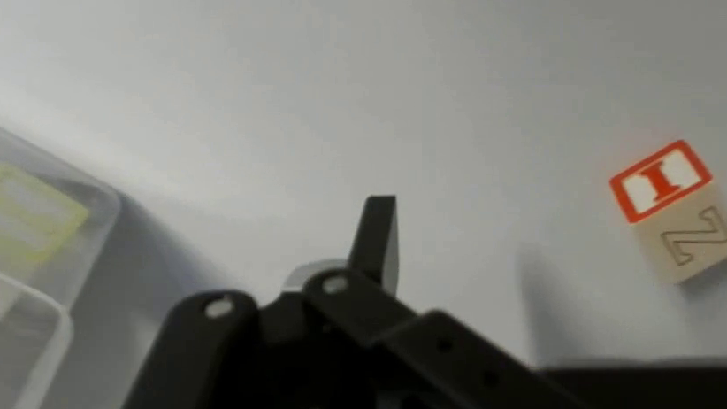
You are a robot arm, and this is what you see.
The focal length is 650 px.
the red-framed letter depth (from camera) (centimetres) = 21.2
the red-framed letter length estimate (centimetres) = 4.3
width of the red-framed letter in scene (centimetres) = 3.0
